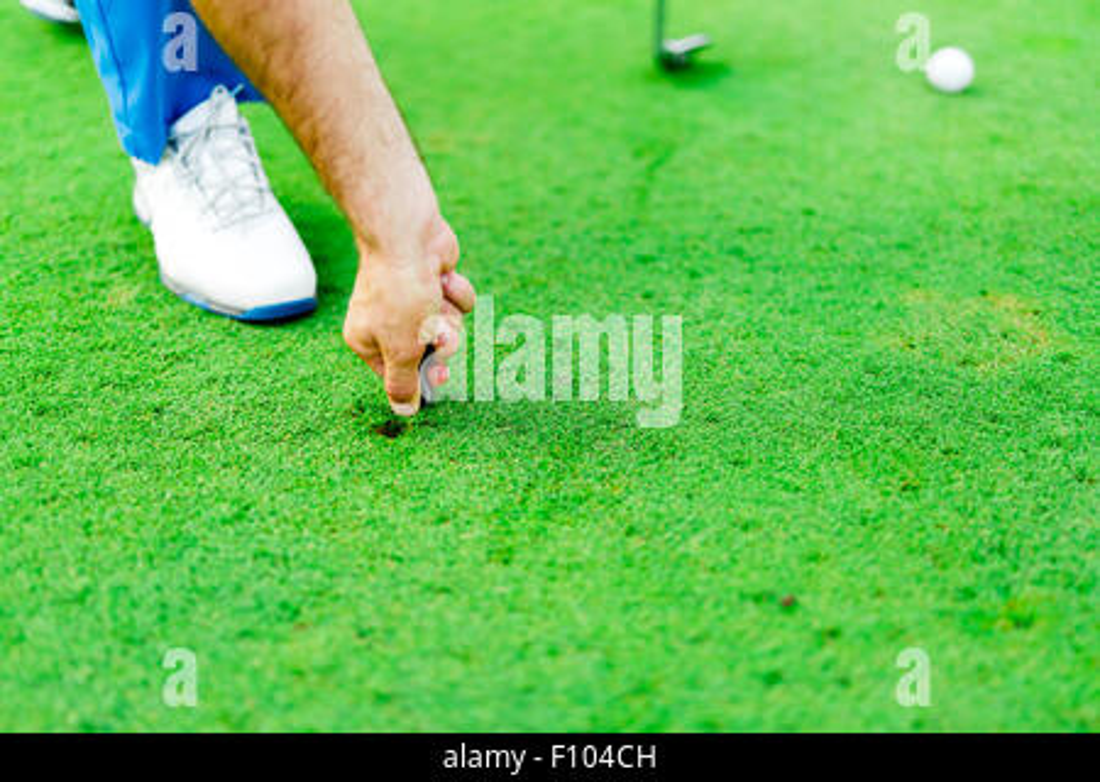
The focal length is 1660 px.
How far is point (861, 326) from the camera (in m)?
1.14
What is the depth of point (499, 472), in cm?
100.8
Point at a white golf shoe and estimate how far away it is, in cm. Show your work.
Location: (223, 221)
Edges: (179, 120), (267, 318)
Size in the image = sqrt((267 - 179)^2 + (318 - 120)^2) = 217 px
Real size: about 15.5 cm
Depth = focal length * real size / size in the image = 1660 * 15.5 / 217 = 118.6 cm
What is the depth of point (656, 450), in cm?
102.3
